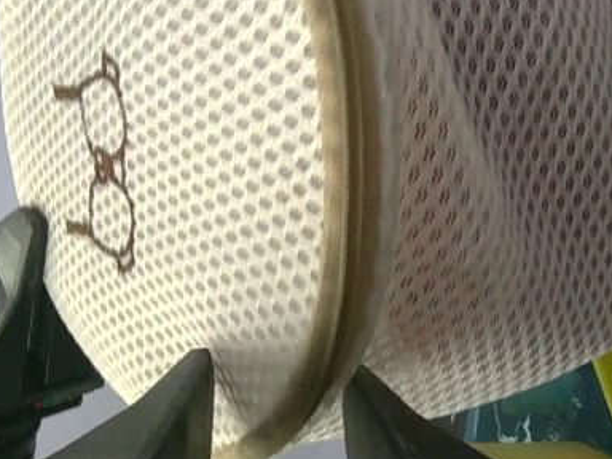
The depth of the point at (327, 353) is 118 mm.
Between the point at (357, 327) and the point at (327, 353), the distance is 8 mm.
The depth of the point at (357, 327) is 117 mm.
Of the point at (255, 263) and the point at (153, 233), the camera is farther from the point at (153, 233).
